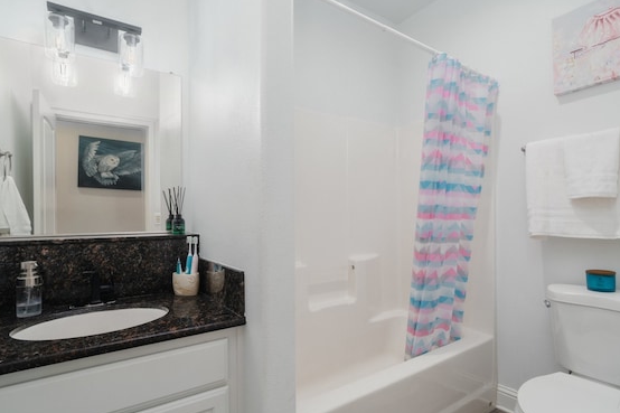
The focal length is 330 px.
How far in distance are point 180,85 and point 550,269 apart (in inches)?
87.6

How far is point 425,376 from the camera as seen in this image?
1585 millimetres

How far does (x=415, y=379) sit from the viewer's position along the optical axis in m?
1.54

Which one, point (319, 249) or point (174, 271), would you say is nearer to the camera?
point (174, 271)

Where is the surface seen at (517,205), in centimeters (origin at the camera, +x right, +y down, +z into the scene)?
(124, -1, 196)

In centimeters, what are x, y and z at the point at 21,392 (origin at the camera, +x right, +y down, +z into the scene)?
(-74, 48, 87)

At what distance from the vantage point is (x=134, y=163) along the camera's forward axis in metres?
1.66

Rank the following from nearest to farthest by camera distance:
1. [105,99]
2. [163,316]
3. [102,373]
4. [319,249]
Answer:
[102,373]
[163,316]
[105,99]
[319,249]

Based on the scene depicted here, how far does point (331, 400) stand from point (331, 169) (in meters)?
1.37

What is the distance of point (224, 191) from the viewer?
1379 millimetres

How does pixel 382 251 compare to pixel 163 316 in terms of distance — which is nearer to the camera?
pixel 163 316

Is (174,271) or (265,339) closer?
(265,339)

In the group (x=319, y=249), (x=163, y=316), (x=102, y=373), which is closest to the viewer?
(x=102, y=373)

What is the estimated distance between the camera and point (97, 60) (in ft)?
5.17

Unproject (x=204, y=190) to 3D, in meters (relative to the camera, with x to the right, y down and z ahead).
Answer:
(-0.50, -0.07, 1.60)

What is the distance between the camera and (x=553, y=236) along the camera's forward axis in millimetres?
1781

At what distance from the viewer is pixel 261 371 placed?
1.11m

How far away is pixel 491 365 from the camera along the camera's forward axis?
2007 millimetres

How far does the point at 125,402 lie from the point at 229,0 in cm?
144

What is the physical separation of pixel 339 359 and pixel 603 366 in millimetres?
1350

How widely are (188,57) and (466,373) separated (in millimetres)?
2287

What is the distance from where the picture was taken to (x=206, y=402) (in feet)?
3.70

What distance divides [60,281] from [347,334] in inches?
62.7
